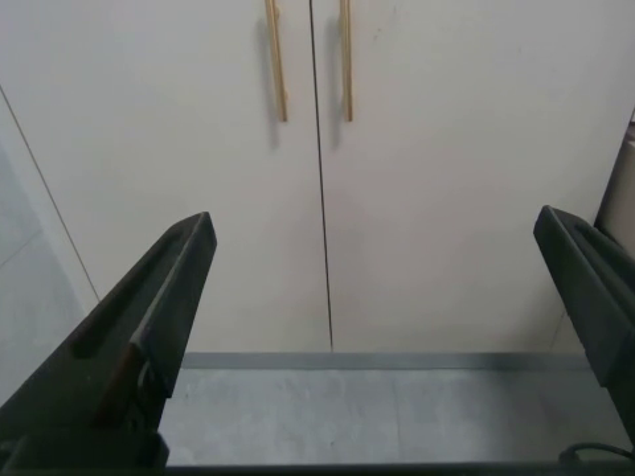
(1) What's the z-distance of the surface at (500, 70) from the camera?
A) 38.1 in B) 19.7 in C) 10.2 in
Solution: B
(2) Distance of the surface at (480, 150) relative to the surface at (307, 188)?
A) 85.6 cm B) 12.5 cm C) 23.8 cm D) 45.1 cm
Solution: C
